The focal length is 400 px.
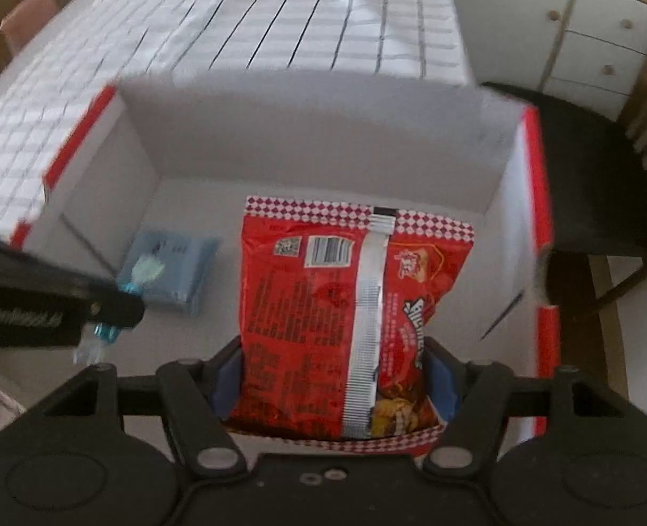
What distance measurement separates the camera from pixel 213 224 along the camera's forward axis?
295 millimetres

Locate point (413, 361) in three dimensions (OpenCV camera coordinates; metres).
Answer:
(0.028, 0.032, 0.122)

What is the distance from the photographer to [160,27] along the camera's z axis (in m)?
0.457

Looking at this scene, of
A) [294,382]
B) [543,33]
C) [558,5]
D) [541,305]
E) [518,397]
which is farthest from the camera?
[543,33]

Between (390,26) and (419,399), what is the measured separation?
1.445 ft

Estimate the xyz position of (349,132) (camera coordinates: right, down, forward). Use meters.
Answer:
(0.016, -0.083, 0.242)

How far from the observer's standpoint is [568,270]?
3.310 ft

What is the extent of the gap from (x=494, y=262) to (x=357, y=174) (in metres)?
0.112

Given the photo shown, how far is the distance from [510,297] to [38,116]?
56.6cm

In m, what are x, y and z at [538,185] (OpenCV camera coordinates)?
(0.102, -0.037, 0.166)

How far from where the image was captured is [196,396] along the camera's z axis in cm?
7.7

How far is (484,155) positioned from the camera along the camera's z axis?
23.0 centimetres

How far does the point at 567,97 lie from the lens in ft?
2.537

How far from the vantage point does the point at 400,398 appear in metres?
0.118

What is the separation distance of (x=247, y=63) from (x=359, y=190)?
0.738 feet

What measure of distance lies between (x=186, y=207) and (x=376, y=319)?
0.227 metres

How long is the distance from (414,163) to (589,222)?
1.904ft

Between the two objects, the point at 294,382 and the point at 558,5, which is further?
the point at 558,5

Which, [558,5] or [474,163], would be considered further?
[558,5]

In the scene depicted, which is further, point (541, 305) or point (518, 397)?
point (541, 305)

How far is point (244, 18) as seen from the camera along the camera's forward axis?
44.9 centimetres

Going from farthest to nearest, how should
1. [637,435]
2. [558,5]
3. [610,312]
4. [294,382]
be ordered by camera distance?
1. [610,312]
2. [558,5]
3. [294,382]
4. [637,435]

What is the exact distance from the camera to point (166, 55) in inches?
16.49
